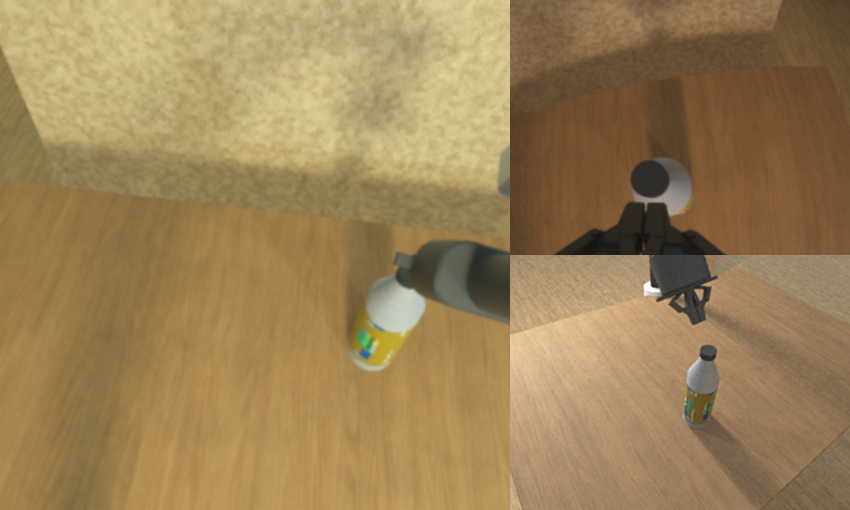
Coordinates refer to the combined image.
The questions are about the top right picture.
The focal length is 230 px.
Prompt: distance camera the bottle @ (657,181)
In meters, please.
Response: Approximately 0.171 meters.

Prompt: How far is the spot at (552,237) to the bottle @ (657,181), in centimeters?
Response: Roughly 32.8 centimeters.

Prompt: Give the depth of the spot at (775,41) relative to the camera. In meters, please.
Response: Its depth is about 1.323 meters.

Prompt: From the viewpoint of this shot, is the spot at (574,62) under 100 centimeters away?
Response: yep

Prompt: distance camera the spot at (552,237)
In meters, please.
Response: I'd say 0.345 meters.

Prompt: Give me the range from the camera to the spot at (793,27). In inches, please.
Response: Estimated at 53.9 inches.

